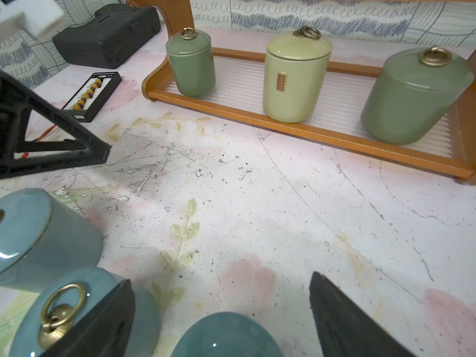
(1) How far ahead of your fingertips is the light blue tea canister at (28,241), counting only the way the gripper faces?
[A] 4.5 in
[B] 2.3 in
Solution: B
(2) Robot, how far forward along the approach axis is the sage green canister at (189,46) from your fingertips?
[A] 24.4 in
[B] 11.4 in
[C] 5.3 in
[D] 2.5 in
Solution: B
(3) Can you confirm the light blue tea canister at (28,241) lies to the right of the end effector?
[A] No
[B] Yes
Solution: A
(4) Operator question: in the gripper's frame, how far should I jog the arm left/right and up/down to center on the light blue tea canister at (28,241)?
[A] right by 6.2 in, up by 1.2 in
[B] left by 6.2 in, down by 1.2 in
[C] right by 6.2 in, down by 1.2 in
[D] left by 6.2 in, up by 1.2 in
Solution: B
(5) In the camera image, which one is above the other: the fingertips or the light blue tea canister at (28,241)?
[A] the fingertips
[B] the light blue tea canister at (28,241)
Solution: B
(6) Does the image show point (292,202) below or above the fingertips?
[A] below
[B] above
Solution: B
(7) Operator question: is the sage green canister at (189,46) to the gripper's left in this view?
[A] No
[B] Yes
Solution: B
